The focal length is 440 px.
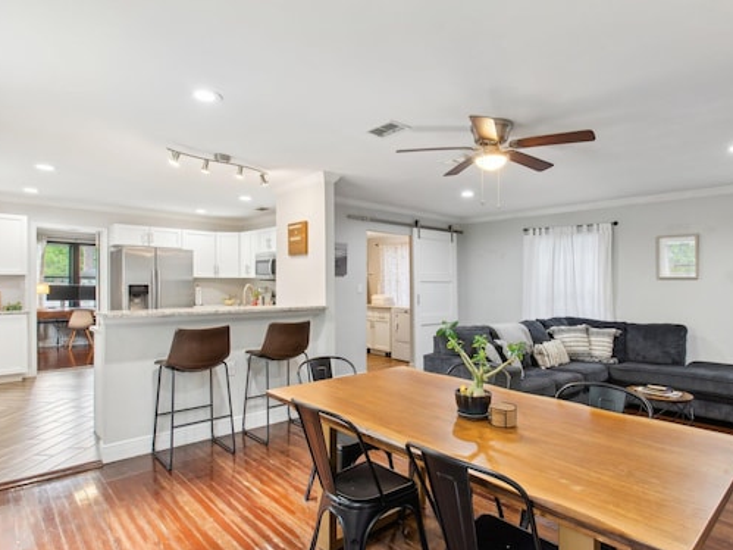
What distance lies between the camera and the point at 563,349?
5.00m

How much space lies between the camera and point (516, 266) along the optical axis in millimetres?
6721

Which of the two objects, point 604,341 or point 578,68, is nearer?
point 578,68

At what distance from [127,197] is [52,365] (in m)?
3.17

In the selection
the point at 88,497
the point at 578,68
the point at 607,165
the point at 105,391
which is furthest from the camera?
the point at 607,165

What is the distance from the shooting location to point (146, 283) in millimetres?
6281

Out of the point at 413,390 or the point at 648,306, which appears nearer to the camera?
the point at 413,390

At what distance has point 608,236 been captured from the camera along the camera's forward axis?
5583 mm

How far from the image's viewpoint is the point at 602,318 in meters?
5.60

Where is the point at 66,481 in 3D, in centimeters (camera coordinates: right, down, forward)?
(-203, 141, 307)

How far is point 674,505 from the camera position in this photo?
1.10 m

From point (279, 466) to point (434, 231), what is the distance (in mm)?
4639

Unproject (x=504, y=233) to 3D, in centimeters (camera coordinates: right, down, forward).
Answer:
(220, -66, 690)

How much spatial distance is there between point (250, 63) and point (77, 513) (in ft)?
8.93

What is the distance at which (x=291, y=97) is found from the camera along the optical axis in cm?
271

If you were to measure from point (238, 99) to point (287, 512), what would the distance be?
249 cm

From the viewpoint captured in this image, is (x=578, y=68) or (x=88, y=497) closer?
(x=578, y=68)

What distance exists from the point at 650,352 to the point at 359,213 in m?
3.95

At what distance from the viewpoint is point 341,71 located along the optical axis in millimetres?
2374

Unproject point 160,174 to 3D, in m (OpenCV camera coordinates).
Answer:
(-2.05, -1.00, 4.57)

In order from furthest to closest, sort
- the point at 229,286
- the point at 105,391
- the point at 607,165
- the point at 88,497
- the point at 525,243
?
the point at 229,286 → the point at 525,243 → the point at 607,165 → the point at 105,391 → the point at 88,497

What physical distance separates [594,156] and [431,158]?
4.65 ft

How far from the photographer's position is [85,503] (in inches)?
108
